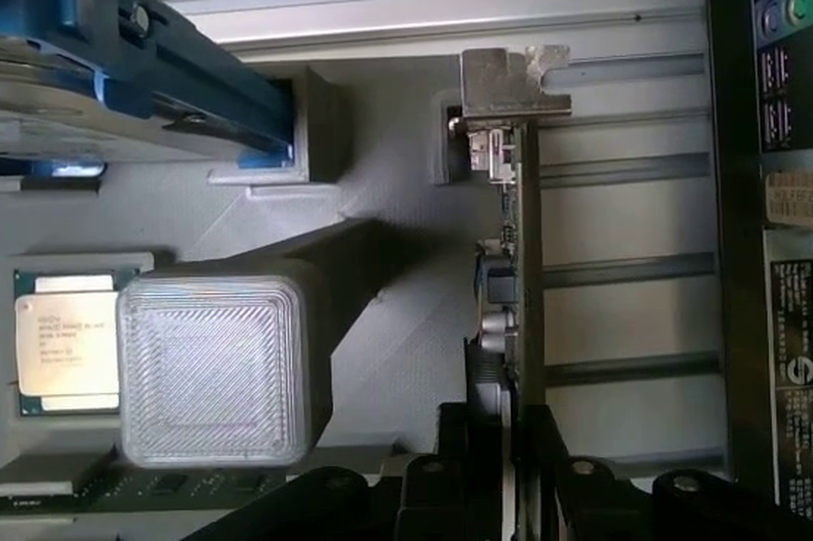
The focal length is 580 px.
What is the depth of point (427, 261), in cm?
21.9
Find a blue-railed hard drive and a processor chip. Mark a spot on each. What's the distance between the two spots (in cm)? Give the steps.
Blue-railed hard drive: at (96, 75), depth ≈ 8.8 cm
Processor chip: at (66, 343), depth ≈ 20.5 cm
Offset across the image ≈ 10.9 cm
Depth offset = 20.5 - 8.8 = 11.7 cm
Total distance = √(offset across the image² + depth offset²) = √(10.9² + 11.7²) = 16.0 cm
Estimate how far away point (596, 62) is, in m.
0.220
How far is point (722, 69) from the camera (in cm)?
20.5
